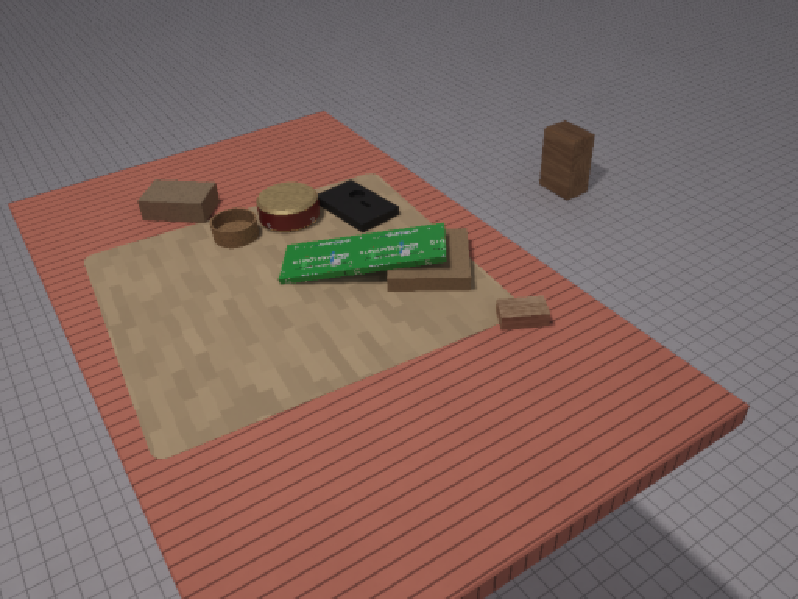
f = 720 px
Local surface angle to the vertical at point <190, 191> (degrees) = 90
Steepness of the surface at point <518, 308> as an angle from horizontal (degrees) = 1
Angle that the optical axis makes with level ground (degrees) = 38
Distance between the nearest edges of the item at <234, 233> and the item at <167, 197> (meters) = 0.029
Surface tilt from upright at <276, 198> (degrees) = 90
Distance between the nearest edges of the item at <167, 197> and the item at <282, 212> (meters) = 0.073
